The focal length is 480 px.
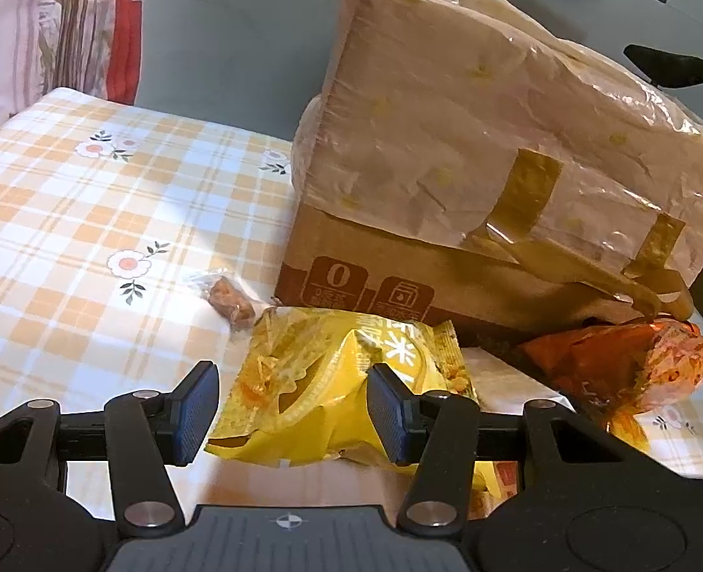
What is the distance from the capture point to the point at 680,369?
24.1 centimetres

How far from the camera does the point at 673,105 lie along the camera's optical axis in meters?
0.210

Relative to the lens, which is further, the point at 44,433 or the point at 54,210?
the point at 54,210

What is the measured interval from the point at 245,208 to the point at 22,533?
14.32 inches

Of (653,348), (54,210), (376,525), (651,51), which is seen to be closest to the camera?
(376,525)

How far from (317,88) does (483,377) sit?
1447 mm

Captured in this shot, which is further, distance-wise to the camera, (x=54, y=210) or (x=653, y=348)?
(x=54, y=210)

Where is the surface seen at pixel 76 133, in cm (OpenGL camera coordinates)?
(-27.3, 15.3, -40.8)

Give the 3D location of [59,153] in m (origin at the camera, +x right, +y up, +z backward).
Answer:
(-0.268, 0.122, -0.374)

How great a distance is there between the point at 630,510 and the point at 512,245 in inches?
8.91

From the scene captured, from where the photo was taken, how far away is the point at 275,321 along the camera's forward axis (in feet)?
0.757

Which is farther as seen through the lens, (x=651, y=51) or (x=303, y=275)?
(x=651, y=51)

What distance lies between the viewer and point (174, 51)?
1.039m

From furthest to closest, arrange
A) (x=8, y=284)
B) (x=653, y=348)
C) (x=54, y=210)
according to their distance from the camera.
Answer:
(x=54, y=210) > (x=8, y=284) > (x=653, y=348)

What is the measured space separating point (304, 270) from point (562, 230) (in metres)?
0.160

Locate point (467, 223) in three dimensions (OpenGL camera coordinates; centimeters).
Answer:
(6.6, 3.5, -26.6)

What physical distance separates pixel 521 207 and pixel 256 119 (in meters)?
1.309

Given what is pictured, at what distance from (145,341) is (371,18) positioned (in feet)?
0.702

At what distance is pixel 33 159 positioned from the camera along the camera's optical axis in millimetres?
353

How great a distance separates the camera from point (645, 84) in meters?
0.206

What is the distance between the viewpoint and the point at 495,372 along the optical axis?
0.954ft

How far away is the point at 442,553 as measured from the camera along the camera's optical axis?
0.181ft

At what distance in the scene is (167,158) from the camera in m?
0.418
